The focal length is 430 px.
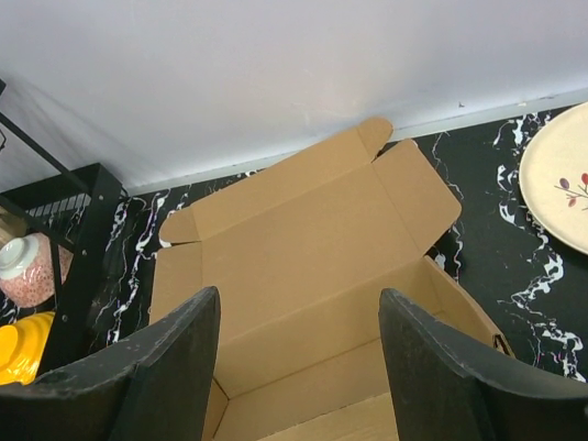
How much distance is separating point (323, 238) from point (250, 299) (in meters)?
0.105

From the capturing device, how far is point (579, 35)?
464 millimetres

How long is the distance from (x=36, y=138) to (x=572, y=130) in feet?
2.300

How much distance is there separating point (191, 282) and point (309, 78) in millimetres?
282

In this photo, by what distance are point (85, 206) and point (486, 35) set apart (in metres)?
0.632

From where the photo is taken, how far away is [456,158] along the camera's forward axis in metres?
0.512

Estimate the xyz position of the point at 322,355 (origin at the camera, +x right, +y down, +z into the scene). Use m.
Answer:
(0.029, 0.139, 0.436)

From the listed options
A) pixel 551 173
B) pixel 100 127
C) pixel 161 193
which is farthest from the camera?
pixel 161 193

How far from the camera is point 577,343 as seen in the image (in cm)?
35.9

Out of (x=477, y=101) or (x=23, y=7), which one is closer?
(x=23, y=7)

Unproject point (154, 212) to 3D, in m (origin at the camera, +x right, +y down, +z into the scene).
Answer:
(-0.212, -0.011, 0.661)

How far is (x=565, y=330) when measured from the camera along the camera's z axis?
14.51 inches

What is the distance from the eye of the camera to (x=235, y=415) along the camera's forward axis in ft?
1.437

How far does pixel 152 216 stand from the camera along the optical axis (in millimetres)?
659

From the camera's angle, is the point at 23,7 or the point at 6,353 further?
the point at 6,353

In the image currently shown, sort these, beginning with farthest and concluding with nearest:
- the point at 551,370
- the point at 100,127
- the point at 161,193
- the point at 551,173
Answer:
the point at 161,193 → the point at 100,127 → the point at 551,173 → the point at 551,370

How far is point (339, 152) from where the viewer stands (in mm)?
567

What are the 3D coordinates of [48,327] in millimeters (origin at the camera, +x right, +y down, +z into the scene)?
(-308, 134, 536)

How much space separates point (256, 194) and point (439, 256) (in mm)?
250

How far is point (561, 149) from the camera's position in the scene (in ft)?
1.497

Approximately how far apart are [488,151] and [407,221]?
15.0 centimetres

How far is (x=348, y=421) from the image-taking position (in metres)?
0.247

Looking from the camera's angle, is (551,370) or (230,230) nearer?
(551,370)
